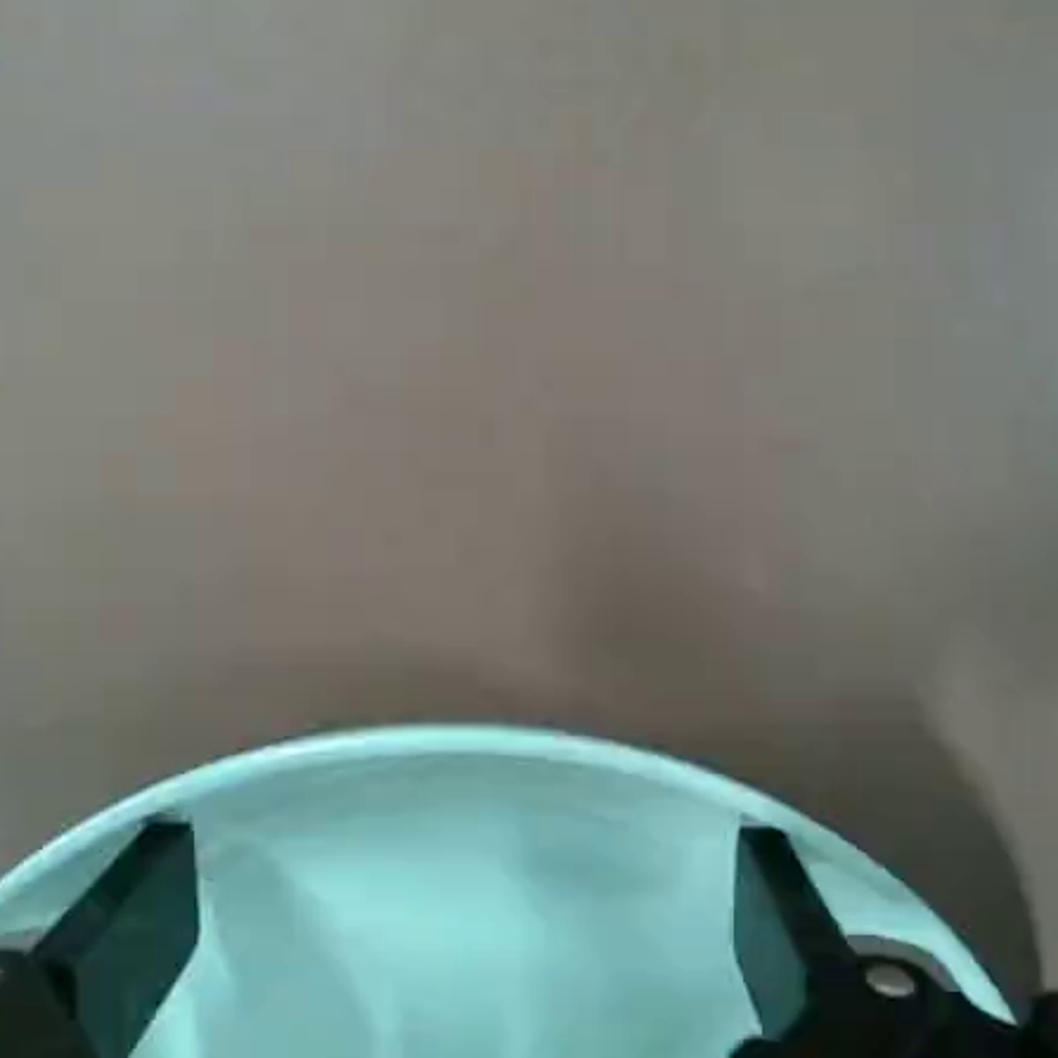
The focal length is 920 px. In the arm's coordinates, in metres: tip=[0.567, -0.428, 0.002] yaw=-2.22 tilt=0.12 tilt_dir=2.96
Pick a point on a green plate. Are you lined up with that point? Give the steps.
Green plate: at (469, 822)
Spot straight below the gripper: (471, 838)
Error right in the image ≈ 0.000 m
Error up in the image ≈ 0.005 m
Image right, in the arm's axes = (cos(yaw), sin(yaw)) = (cos(-2.22), sin(-2.22)) = (-0.605, -0.797)
Image up, in the arm's axes = (-sin(yaw), cos(yaw)) = (0.797, -0.605)
Move = error right · image right + error up · image up = 0.000 · (-0.605, -0.797) + 0.005 · (0.797, -0.605) = (0.004, -0.003) m
New position = tip + move = (0.567, -0.428) + (0.004, -0.003) = (0.571, -0.431) m
Length of the move = √(0.004² + (-0.003)²) = 0.005 m
Lined up (within 0.02 m)? 0.005 < 0.02, so yes
